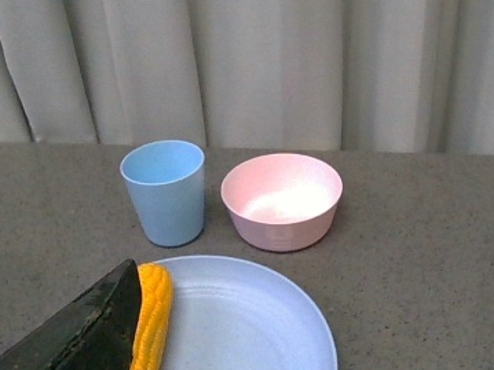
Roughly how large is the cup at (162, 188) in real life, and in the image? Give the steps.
Real span ≈ 10.2 cm
Edge pixels: (162, 140), (162, 245)
Span in the image = 245 - 140 = 105 px
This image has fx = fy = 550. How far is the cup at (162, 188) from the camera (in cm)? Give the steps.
Depth = focal length × real span / span in the image = 550 × 10.2 / 105 = 53.4 cm
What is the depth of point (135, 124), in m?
0.686
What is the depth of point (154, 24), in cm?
60.6
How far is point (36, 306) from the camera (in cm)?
46.9
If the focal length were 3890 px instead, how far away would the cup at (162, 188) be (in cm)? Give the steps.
Depth = focal length × real span / span in the image = 3890 × 10.2 / 105 = 377.9 cm
